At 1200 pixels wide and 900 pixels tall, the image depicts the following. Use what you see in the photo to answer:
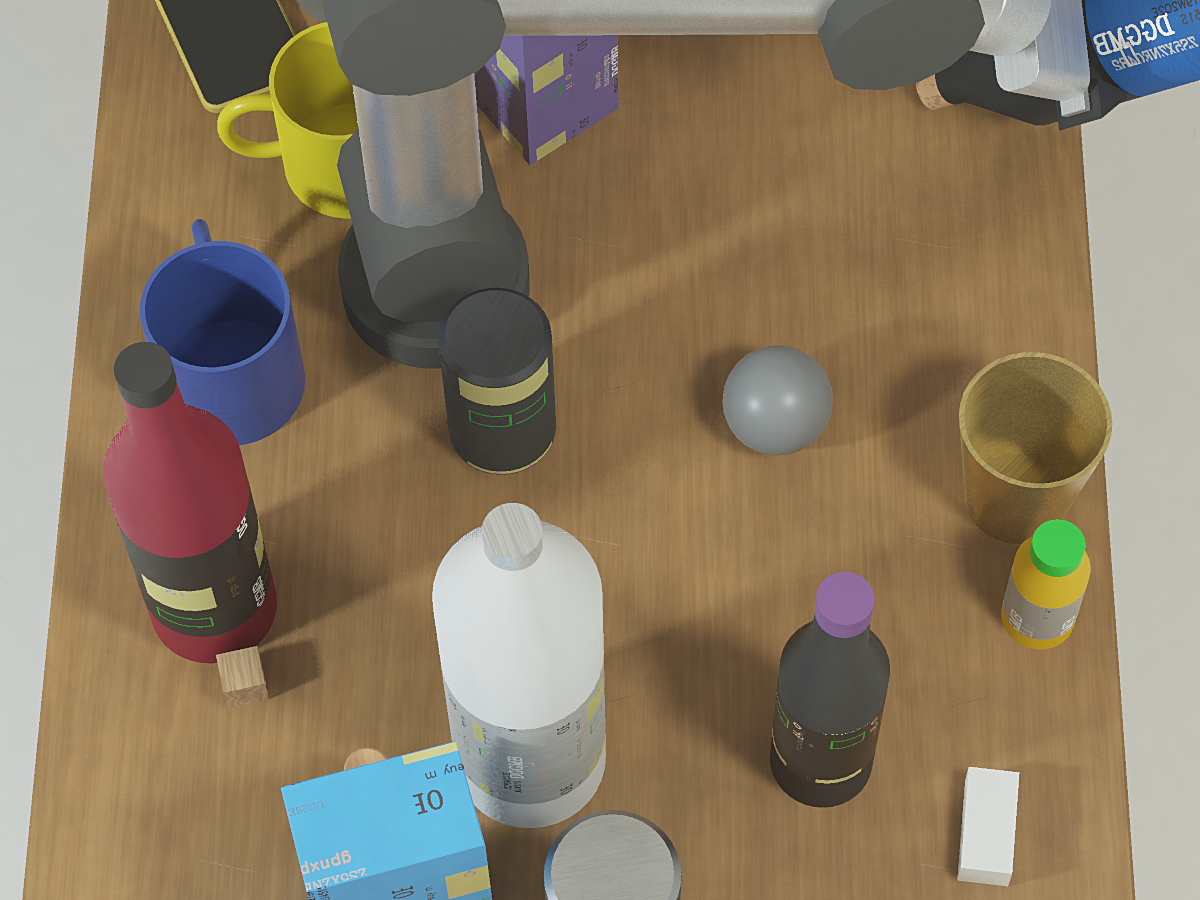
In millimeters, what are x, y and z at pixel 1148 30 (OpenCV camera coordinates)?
(324, -248, 1848)

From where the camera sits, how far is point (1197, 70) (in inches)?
73.12

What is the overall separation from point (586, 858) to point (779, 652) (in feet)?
0.751

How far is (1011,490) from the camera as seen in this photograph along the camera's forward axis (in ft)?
5.890

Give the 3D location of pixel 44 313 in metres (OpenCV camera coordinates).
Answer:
(-0.481, -0.118, 2.703)

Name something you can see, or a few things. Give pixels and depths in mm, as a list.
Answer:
- cup (1029, 441): 1892 mm
- bottle (523, 666): 1594 mm

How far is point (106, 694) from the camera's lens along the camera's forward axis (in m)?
1.844

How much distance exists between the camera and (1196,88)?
110.06 inches

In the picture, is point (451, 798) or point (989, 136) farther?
point (989, 136)

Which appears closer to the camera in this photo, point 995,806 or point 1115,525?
point 995,806

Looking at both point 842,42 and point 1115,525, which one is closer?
point 842,42

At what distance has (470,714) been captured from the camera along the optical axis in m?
1.671

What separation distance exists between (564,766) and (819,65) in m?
0.549

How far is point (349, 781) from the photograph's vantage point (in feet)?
5.426

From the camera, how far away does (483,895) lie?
1.708 metres

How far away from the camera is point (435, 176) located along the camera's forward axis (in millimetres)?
1784

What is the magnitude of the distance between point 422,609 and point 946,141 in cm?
46.4

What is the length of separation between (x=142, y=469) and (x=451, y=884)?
0.277 metres
